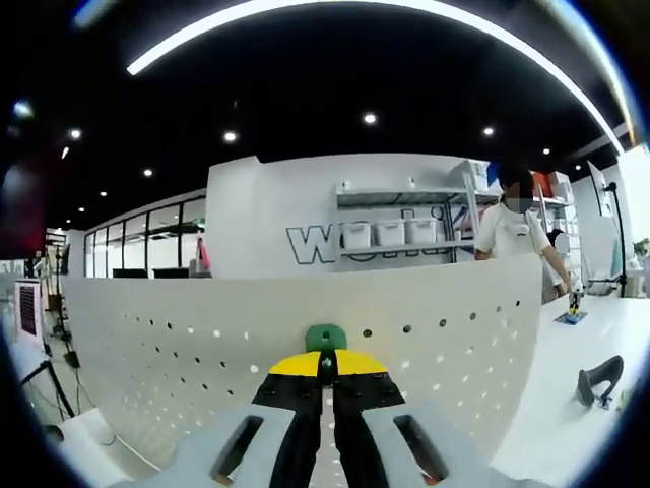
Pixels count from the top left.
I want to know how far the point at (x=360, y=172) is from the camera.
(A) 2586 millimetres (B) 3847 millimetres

A

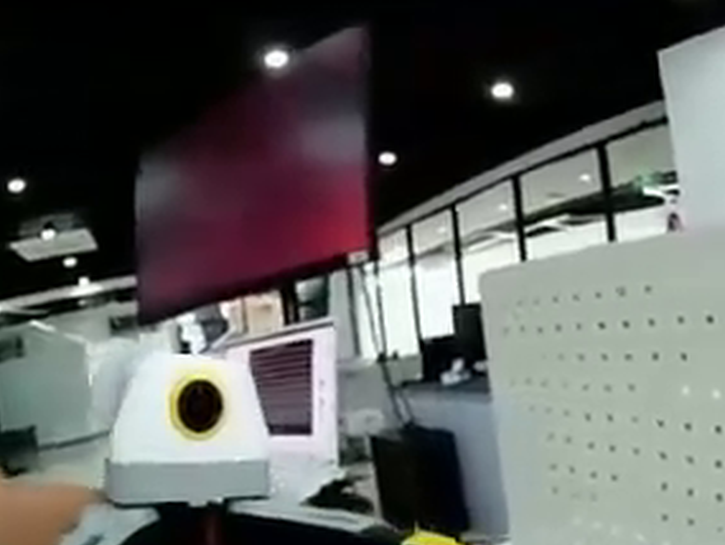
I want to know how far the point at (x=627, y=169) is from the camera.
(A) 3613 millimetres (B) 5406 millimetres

A

